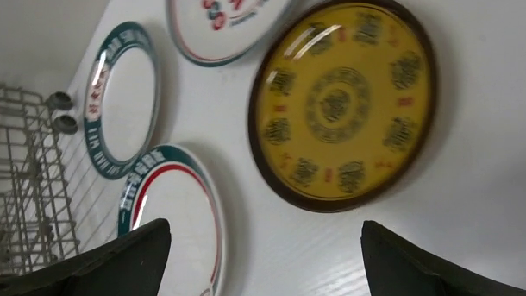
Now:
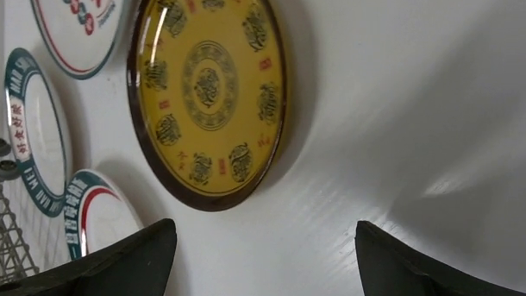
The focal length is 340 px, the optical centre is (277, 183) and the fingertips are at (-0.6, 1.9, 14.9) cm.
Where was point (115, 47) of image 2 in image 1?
[254, 49]
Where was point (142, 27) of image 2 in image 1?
[285, 40]
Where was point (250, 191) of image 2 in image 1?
[360, 203]
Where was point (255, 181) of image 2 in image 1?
[367, 196]
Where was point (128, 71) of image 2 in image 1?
[258, 72]
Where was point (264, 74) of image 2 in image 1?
[400, 109]
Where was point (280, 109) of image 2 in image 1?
[415, 142]
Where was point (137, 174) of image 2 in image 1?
[222, 162]
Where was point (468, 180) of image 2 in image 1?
out of view
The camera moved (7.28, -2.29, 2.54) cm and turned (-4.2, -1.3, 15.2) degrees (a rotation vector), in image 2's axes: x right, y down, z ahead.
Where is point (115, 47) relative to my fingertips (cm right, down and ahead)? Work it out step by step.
Same point in image 1: (254, 49)
Lens distortion: small
Corrected for the turn = (254, 49) rotated by (4.2, 1.3, -15.2) degrees = (222, 30)
Shift in x = 222 − 115 = 107 px
Pixels from centre = 222 − 277 = -55 px
Depth = (focal length × move right − pixels from centre × move ahead) ÷ shift = (340 × 7.28 − (-55) × 2.54) ÷ 107 = (2475.2 − (-139.7)) ÷ 107 = 2614.9 ÷ 107 = 24.4 cm
Right of the camera ≈ -11.8 cm
Down from the camera ≈ -10.0 cm
Offset = (right, down, depth) − fingertips = (-11.8, -10.0, 24.4) − (-0.6, 1.9, 14.9) = (-11.2, -11.9, 9.5) cm
Would closing now pinch that exact spot? no
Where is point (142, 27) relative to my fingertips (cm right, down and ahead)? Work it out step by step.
Same point in image 1: (285, 40)
Lens distortion: small
Corrected for the turn = (285, 40) rotated by (4.2, 1.3, -15.2) degrees = (251, 12)
Shift in x = 251 − 142 = 109 px
Pixels from centre = 251 − 277 = -26 px
Depth = (focal length × move right − pixels from centre × move ahead) ÷ shift = (340 × 7.28 − (-26) × 2.54) ÷ 109 = (2475.2 − (-66.04)) ÷ 109 = 2541.24 ÷ 109 = 23.3 cm
Right of the camera ≈ -9.4 cm
Down from the camera ≈ -10.9 cm
Offset = (right, down, depth) − fingertips = (-9.4, -10.9, 23.3) − (-0.6, 1.9, 14.9) = (-8.8, -12.8, 8.4) cm
Would closing now pinch that exact spot? no
